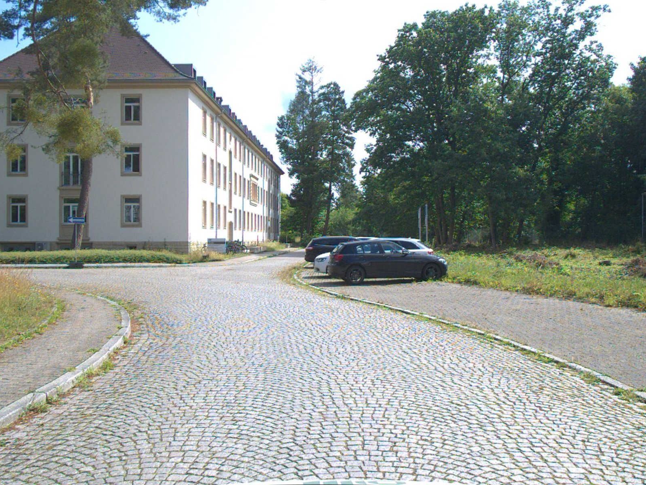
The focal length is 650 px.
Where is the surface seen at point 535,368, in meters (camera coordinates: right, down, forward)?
(2.57, 1.45, 7.90)

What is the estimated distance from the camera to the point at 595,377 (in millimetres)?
7586

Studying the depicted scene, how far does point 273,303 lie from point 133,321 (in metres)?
3.49

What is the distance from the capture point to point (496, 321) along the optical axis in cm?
1263

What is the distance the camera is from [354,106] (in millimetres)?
72300

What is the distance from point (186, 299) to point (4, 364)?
28.7ft

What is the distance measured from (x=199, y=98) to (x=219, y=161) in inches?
366

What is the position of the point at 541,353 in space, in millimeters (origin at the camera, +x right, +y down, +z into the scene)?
(3046, 1477, 9107)

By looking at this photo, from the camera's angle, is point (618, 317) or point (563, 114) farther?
point (563, 114)

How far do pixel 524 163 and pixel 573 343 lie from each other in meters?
55.9

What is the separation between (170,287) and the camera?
20.3 meters

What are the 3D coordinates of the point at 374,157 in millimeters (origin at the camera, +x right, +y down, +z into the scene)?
(5778, -9039, 73235)

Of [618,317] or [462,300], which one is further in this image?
[462,300]

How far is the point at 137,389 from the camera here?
22.1 feet

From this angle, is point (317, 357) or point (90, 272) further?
point (90, 272)

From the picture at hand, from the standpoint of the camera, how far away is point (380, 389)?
664 cm

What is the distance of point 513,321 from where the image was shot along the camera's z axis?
12702 mm

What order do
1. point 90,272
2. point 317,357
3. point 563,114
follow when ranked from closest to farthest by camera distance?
point 317,357 < point 90,272 < point 563,114

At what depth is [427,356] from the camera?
8567mm

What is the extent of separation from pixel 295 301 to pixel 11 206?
39.1m

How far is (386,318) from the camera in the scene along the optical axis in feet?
41.8

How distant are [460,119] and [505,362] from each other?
51.3 metres

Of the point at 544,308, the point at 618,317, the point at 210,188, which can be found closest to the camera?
the point at 618,317
